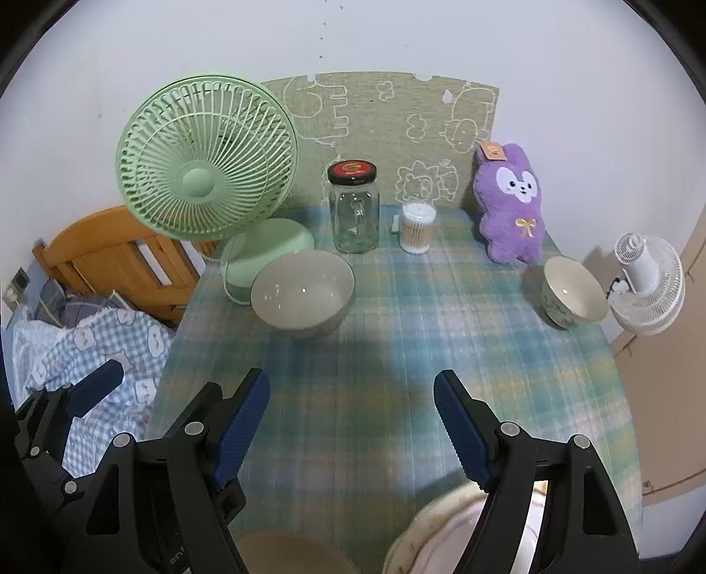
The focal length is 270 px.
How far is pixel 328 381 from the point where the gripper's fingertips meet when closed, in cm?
19.3

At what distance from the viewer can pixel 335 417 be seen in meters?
0.283

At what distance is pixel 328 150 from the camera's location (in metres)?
0.434

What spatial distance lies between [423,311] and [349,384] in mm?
145

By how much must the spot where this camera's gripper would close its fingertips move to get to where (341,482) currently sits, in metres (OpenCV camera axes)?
(-0.011, 0.148, 0.106)

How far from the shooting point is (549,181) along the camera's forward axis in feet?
1.418

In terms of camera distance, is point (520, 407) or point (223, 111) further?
point (520, 407)

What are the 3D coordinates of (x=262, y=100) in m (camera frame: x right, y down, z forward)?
(-0.086, -0.195, 0.199)

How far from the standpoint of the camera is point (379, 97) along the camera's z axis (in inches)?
13.92

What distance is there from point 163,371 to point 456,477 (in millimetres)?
405

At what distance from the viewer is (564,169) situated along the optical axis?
401 millimetres

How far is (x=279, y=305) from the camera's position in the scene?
343 millimetres

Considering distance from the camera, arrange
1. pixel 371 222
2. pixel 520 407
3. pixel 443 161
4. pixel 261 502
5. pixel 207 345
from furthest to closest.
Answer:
pixel 443 161 > pixel 371 222 > pixel 207 345 > pixel 520 407 > pixel 261 502

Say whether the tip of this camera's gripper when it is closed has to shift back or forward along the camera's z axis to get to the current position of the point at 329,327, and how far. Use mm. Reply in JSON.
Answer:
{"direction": "forward", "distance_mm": 180}

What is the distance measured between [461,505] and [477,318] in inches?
9.93

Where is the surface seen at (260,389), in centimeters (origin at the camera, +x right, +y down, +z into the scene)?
(-3.7, 3.6, 10.4)

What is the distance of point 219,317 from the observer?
37.9 cm

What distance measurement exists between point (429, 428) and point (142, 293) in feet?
2.931

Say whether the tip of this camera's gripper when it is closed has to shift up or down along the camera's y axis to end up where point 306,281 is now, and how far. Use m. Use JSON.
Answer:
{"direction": "up", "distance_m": 0.064}

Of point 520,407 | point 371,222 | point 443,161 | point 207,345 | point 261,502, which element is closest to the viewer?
point 261,502

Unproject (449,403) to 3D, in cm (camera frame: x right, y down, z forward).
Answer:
(3.9, 4.0, 9.7)

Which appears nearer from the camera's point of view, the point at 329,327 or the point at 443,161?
the point at 329,327

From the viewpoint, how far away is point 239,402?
3.42 inches

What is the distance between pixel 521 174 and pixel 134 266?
3.161 feet

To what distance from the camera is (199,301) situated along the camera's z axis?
1.316ft

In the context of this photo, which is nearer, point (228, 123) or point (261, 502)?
point (228, 123)

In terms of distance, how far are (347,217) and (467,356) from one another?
254 mm
